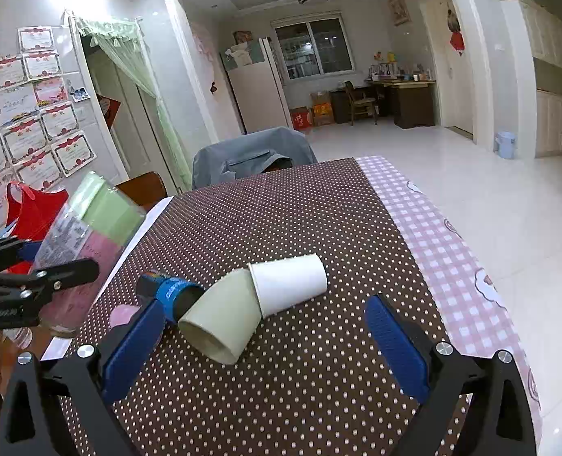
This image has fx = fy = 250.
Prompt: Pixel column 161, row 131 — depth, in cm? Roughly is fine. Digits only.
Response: 217

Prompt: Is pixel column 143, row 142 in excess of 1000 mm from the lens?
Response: yep

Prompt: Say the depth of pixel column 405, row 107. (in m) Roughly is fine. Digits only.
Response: 3.13

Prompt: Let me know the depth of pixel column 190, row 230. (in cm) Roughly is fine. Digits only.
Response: 57

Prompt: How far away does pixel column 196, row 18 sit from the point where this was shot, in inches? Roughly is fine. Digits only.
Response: 90

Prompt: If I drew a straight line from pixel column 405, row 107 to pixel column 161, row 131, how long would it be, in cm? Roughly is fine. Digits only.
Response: 330

